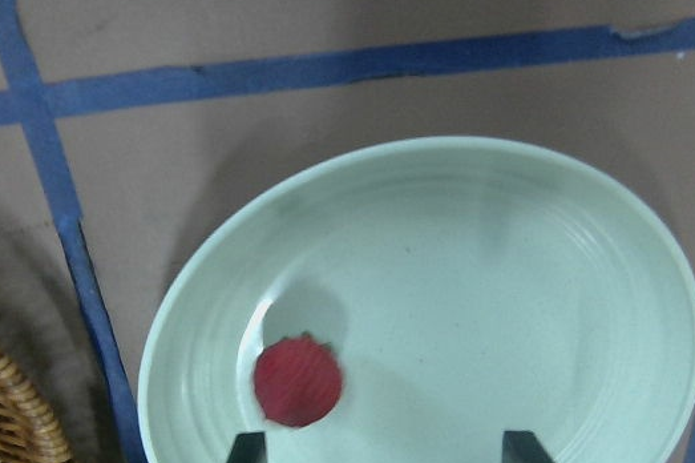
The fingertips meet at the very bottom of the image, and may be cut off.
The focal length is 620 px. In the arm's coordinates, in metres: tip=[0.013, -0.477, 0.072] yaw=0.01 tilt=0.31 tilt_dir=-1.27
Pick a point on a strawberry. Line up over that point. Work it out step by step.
Strawberry: at (297, 370)
Going straight down, the gripper lands at: (359, 324)
Error right in the picture ≈ -0.023 m
Error up in the picture ≈ -0.015 m
Picture right, in the arm's axes = (cos(yaw), sin(yaw)) = (cos(0.01), sin(0.01)) = (1.000, 0.010)
Picture up, in the arm's axes = (-sin(yaw), cos(yaw)) = (-0.010, 1.000)
Move = error right × picture right + error up × picture up = -0.023 × (1.000, 0.010) + (-0.015) × (-0.010, 1.000) = (-0.023, -0.015) m
Target = tip + move = (0.013, -0.477) + (-0.023, -0.015) = (-0.010, -0.492) m
Distance to move = √((-0.023)² + (-0.015)²) = 0.027 m
Lined up to begin with (within 0.02 m)? 0.027 ≥ 0.02, so no
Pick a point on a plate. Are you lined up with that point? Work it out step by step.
Plate: at (492, 289)
Going straight down, the gripper lands at: (359, 324)
Error right in the picture ≈ 0.046 m
Error up in the picture ≈ 0.011 m
Picture right, in the arm's axes = (cos(yaw), sin(yaw)) = (cos(0.01), sin(0.01)) = (1.000, 0.010)
Picture up, in the arm's axes = (-sin(yaw), cos(yaw)) = (-0.010, 1.000)
Move = error right × picture right + error up × picture up = 0.046 × (1.000, 0.010) + 0.011 × (-0.010, 1.000) = (0.046, 0.011) m
Target = tip + move = (0.013, -0.477) + (0.046, 0.011) = (0.059, -0.466) m
Distance to move = √(0.046² + 0.011²) = 0.047 m
Lined up (within 0.02 m)? 0.047 ≥ 0.02, so no
